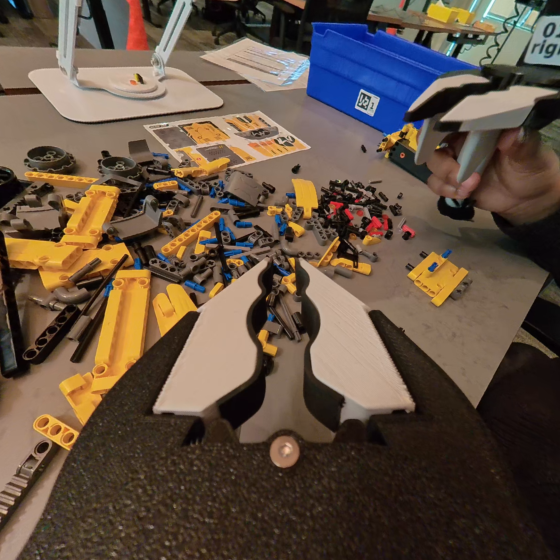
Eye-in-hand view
Can you tell me which is farther away, the point at (377, 14) or the point at (216, 419)? Answer in a sentence. -> The point at (377, 14) is the more distant one.
What distance is there between the point at (216, 419) and the point at (331, 33)? In centimeters, please. Answer in a sentence. -> My estimate is 60.2 centimeters.
Identify the one closer to the camera: the point at (317, 197) or the point at (135, 349). Answer in a sentence. -> The point at (135, 349) is in front.
How far is the point at (135, 349) to the point at (377, 14)? In centimeters, please. Tell me briefly. -> Close to 319.1 centimeters.
